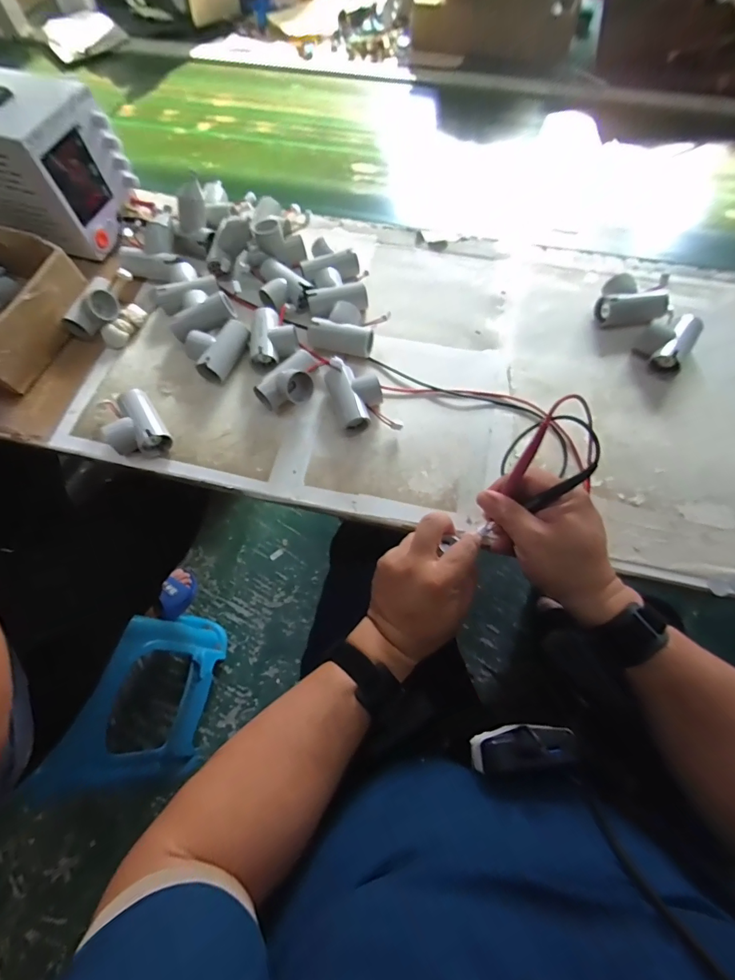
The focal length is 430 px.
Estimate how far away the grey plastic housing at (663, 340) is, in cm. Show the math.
Opposite edges: (691, 313), (653, 370)
Physical size ≈ 7.9 cm
Size in the image = sqrt((691 - 653)^2 + (370 - 313)^2) = 69 px
Distance = focal length * physical size / size in the image = 430 * 7.9 / 69 = 49.2 cm
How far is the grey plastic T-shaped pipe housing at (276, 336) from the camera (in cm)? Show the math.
Opposite edges: (269, 307), (269, 365)
Physical size ≈ 6.9 cm
Size in the image = 365 - 307 = 58 px
Distance = focal length * physical size / size in the image = 430 * 6.9 / 58 = 51.2 cm
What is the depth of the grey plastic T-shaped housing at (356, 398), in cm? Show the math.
Opposite edges: (342, 360), (342, 430)
Physical size ≈ 7.7 cm
Size in the image = 430 - 360 = 70 px
Distance = focal length * physical size / size in the image = 430 * 7.7 / 70 = 47.3 cm
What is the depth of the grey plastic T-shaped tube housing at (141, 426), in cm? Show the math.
Opposite edges: (101, 435), (171, 435)
Physical size ≈ 7.7 cm
Size in the image = 171 - 101 = 70 px
Distance = focal length * physical size / size in the image = 430 * 7.7 / 70 = 47.3 cm
